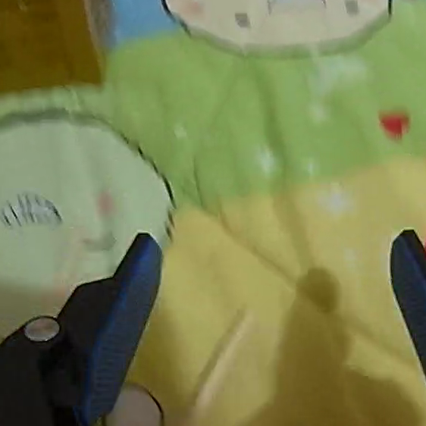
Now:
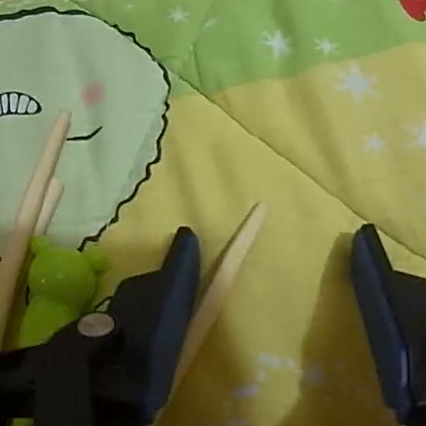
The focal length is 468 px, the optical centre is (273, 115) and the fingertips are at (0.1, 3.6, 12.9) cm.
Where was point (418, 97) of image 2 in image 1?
[391, 212]
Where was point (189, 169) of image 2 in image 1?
[189, 276]
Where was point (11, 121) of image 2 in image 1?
[33, 224]
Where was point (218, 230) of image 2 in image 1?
[213, 330]
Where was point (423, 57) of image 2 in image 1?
[397, 175]
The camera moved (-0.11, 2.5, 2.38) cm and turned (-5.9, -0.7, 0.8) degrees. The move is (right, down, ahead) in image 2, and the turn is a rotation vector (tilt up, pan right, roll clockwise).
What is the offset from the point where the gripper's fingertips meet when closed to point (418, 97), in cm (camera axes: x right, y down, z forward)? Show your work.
Match in image 1: (391, 212)
Lens distortion: too large to triangulate
Estimated depth: about 15.0 cm
Right of the camera: about 4.8 cm
Down from the camera: about -0.6 cm
From the fingertips = (right, down, depth) - fingertips = (4.8, -0.6, 15.0) - (0.1, 3.6, 12.9) = (4.7, -4.2, 2.1) cm
Would the fingertips close on that exact spot? no
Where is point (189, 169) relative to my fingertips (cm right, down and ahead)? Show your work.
Match in image 1: (189, 276)
Lens distortion: too large to triangulate
Estimated depth: about 13.8 cm
Right of the camera = (x - centre x) * depth / focal length = (189 - 273) * 13.8 / 468 = -2.5 cm
Down from the camera = (y - centre y) * depth / focal length = (169 - 115) * 13.8 / 468 = 1.6 cm
From the fingertips = (right, down, depth) - fingertips = (-2.5, 1.6, 13.8) - (0.1, 3.6, 12.9) = (-2.6, -2.0, 0.9) cm
Would the fingertips close on that exact spot? maybe
